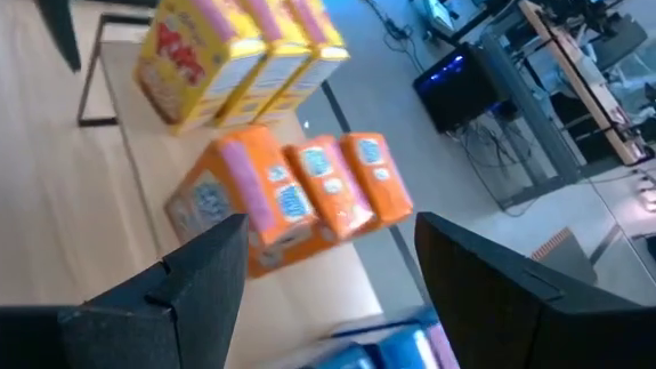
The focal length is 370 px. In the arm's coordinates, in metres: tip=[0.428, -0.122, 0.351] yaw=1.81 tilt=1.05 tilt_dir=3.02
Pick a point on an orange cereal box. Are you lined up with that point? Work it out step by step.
Orange cereal box: pixel (240, 181)
Spot straight below the gripper: (117, 352)
Gap right in the image ≈ 0.004 m
Gap up in the image ≈ 0.065 m
Image right, in the arm's axes = (cos(yaw), sin(yaw)) = (cos(1.81), sin(1.81)) = (-0.237, 0.972)
Image up, in the arm's axes = (-sin(yaw), cos(yaw)) = (-0.972, -0.237)
Move = gap right * image right + gap up * image up = 0.004 * (-0.237, 0.972) + 0.065 * (-0.972, -0.237) = (-0.064, -0.012) m
Goal = tip + move = (0.428, -0.122) + (-0.064, -0.012) = (0.364, -0.134) m
Distance to move = sqrt((-0.064)^2 + (-0.012)^2) = 0.065 m
Lined up (within 0.02 m)? 0.065 >= 0.02, so no
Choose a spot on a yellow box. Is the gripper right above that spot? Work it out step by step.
Yellow box: pixel (204, 47)
Spot straight below the gripper: (117, 352)
Gap right in the image ≈ -0.029 m (as if seen from straight overhead; perspective puts the point's pixel right of the landing spot)
Gap up in the image ≈ 0.173 m
Image right, in the arm's axes = (cos(yaw), sin(yaw)) = (cos(1.81), sin(1.81)) = (-0.237, 0.972)
Image up, in the arm's axes = (-sin(yaw), cos(yaw)) = (-0.972, -0.237)
Move = gap right * image right + gap up * image up = -0.029 * (-0.237, 0.972) + 0.173 * (-0.972, -0.237) = (-0.161, -0.069) m
Goal = tip + move = (0.428, -0.122) + (-0.161, -0.069) = (0.267, -0.191) m
Distance to move = sqrt((-0.161)^2 + (-0.069)^2) = 0.175 m
Lined up (within 0.02 m)? 0.175 >= 0.02, so no
